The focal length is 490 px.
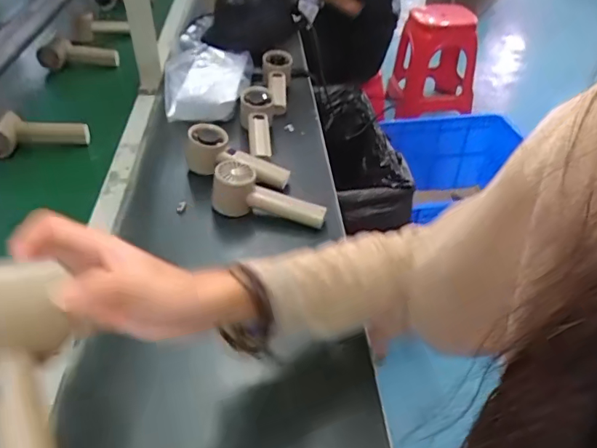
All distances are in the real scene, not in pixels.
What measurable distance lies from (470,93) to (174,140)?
190.2 centimetres

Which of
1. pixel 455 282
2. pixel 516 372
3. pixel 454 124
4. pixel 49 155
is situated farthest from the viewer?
pixel 454 124

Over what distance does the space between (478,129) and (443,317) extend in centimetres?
147.7

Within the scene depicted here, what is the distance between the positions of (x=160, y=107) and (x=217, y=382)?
0.54 m

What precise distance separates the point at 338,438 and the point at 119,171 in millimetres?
479

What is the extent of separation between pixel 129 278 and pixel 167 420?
8.81 inches

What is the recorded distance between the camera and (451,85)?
8.123 feet

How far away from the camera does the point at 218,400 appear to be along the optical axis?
18.56 inches

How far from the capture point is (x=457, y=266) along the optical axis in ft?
1.13

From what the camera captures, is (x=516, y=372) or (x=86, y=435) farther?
(x=86, y=435)

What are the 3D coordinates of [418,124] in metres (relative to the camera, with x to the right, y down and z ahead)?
(0.421, -0.349, 1.741)

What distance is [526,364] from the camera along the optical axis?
0.810 ft

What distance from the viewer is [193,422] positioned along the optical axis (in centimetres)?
46.4

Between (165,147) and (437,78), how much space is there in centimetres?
190.9

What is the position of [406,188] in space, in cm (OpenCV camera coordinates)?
(21.5, -7.1, 99.1)

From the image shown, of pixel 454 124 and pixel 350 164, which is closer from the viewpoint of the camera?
pixel 350 164

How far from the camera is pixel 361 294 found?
1.383 feet

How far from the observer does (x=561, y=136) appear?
265 mm

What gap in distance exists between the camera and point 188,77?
2.762 feet

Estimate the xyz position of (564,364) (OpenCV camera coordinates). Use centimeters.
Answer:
(12.1, 6.4, 22.6)

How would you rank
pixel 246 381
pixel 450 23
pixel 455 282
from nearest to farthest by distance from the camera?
pixel 455 282
pixel 246 381
pixel 450 23

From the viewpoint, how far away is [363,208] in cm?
96.7

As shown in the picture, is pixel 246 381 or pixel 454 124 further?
pixel 454 124
